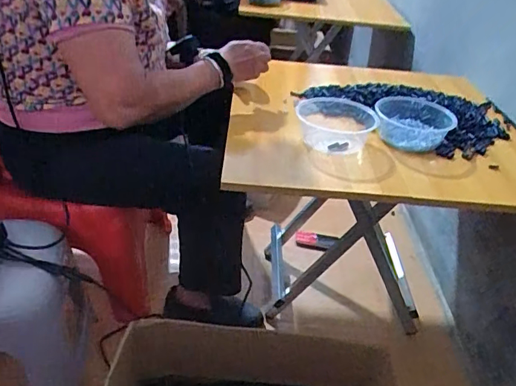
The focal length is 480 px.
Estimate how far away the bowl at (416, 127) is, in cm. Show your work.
Edge pixels: (377, 116), (457, 122)
Physical span ≈ 15.2 cm
Span in the image = √((457 - 377)² + (122 - 116)²) = 80 px
Depth = focal length · physical span / span in the image = 480 · 15.2 / 80 = 91.2 cm
